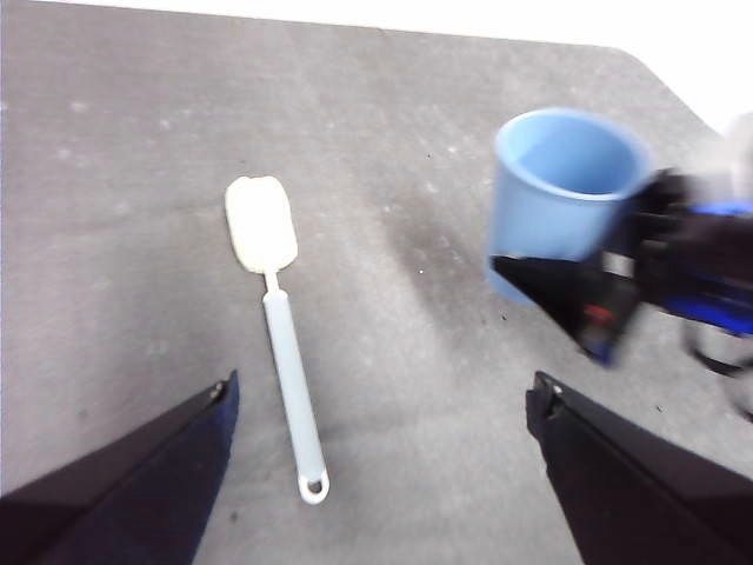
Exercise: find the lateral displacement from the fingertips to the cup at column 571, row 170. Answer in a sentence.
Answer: The horizontal offset in the image from the tool tip to the cup at column 571, row 170 is 12.4 centimeters to the right.
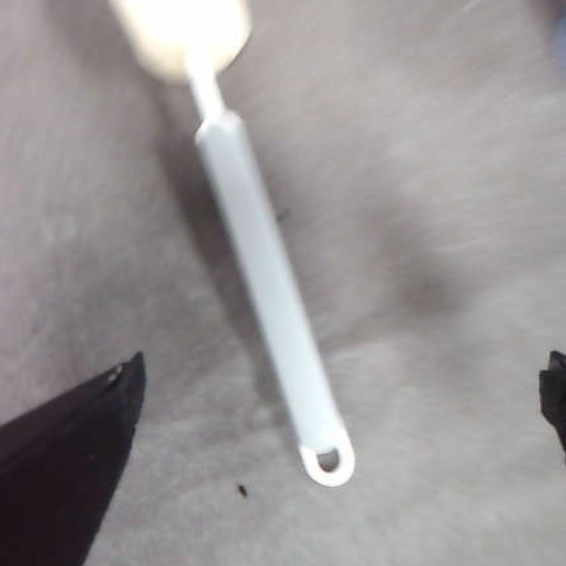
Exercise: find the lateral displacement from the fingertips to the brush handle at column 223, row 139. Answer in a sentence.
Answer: The horizontal offset in the image from the tool tip to the brush handle at column 223, row 139 is 5.6 centimeters to the left.
